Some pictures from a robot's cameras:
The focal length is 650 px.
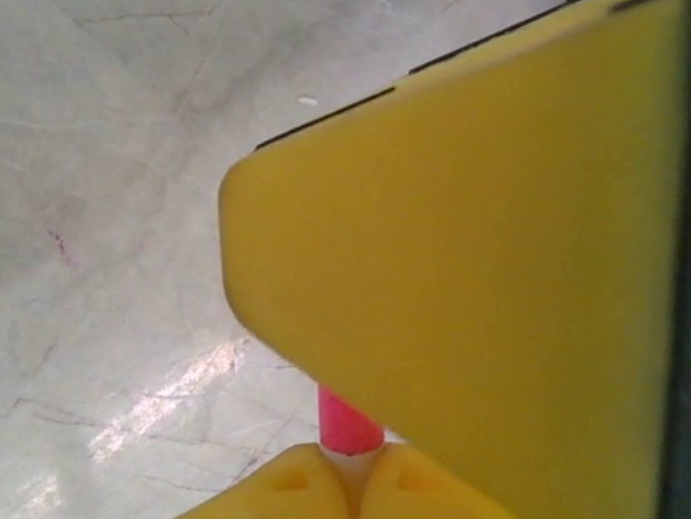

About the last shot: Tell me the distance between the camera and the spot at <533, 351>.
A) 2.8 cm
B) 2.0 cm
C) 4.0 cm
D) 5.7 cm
C
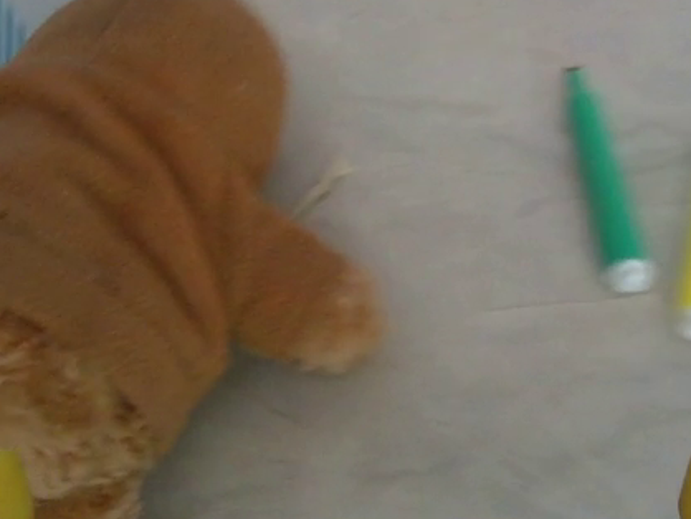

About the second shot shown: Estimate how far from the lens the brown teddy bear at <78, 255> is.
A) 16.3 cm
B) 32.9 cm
A
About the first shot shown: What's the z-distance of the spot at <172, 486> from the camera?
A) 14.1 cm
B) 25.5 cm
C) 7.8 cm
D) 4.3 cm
A
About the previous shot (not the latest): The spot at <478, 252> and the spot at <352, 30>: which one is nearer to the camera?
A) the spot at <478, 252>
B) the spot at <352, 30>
A
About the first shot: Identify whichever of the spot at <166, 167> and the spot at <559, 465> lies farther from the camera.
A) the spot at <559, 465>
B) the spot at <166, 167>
B
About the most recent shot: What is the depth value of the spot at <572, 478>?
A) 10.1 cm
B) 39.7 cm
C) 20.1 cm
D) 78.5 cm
C
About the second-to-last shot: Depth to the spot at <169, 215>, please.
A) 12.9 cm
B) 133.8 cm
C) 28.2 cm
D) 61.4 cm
A
